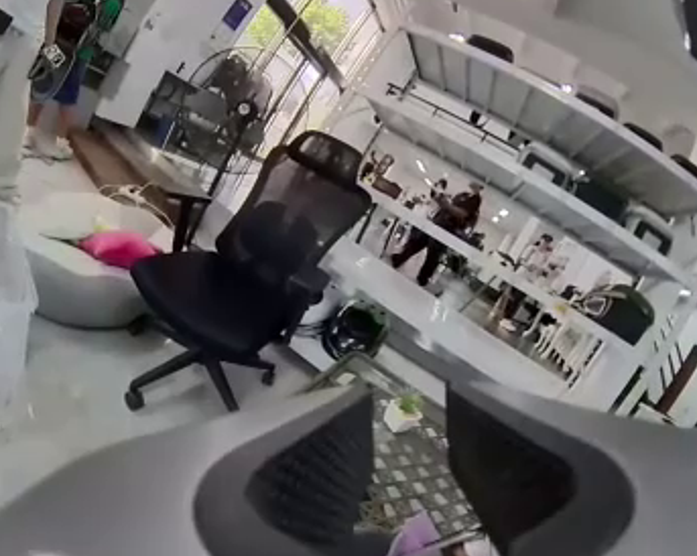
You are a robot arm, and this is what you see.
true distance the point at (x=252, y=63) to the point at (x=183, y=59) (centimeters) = 124.1
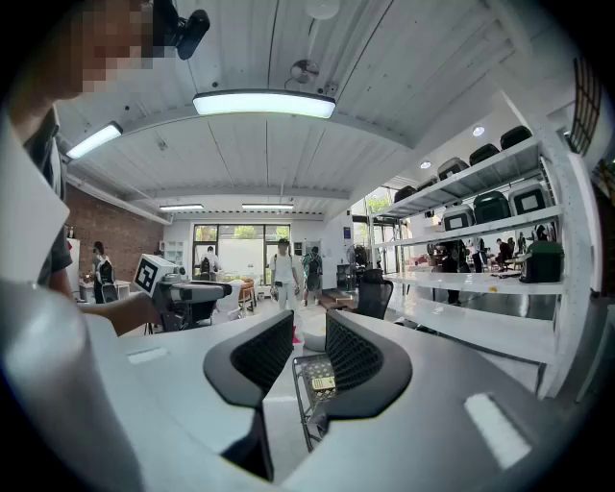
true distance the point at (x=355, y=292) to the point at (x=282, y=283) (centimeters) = 232.2
